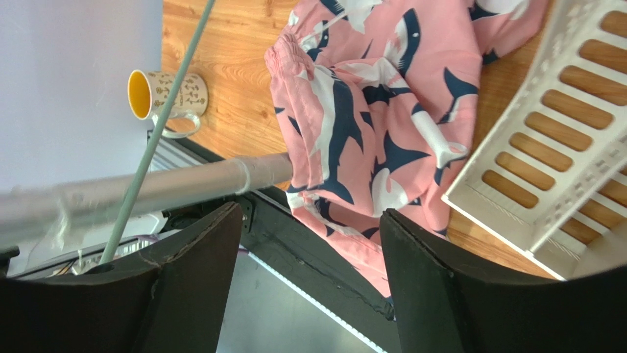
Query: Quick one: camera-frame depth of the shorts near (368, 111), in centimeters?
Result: 32.3
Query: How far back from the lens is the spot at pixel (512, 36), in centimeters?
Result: 29.6
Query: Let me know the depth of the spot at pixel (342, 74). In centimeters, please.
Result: 33.8
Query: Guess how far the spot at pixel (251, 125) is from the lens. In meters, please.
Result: 0.574
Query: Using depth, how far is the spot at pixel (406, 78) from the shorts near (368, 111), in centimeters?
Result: 5.2
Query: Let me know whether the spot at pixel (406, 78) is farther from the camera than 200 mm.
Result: Yes
